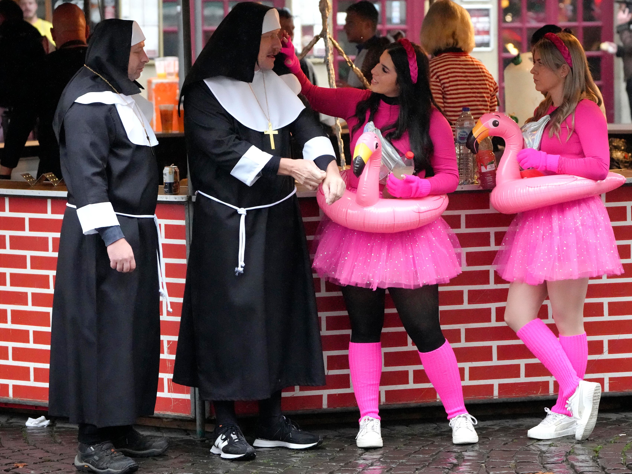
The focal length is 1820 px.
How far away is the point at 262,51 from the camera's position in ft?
24.8

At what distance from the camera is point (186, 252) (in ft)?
27.6

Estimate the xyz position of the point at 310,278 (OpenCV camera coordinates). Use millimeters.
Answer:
(-23, 181, 7961)

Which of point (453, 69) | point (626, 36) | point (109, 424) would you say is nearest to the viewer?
point (109, 424)

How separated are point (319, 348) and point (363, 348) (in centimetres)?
21

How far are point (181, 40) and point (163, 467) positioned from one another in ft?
6.54

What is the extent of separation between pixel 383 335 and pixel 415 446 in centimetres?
71

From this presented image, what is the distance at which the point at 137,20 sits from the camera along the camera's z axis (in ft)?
82.3

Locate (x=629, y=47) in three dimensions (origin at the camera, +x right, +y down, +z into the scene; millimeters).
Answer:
(4047, -2454, 23439)

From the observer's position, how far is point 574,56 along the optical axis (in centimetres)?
786

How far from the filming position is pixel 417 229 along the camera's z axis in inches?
305

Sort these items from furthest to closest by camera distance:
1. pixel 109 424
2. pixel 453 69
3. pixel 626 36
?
pixel 626 36 > pixel 453 69 > pixel 109 424

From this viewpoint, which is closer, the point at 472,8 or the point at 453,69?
the point at 453,69

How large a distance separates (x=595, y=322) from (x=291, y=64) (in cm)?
202

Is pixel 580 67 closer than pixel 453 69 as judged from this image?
Yes

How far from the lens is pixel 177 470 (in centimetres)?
764

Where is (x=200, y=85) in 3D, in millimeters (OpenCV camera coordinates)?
(-480, -628, 7527)

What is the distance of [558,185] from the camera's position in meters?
7.66

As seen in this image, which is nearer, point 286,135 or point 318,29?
point 286,135

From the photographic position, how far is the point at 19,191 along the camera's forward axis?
28.8 ft

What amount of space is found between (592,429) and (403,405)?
1117mm

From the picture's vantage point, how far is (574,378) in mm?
8078

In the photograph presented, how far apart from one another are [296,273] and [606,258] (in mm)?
1347
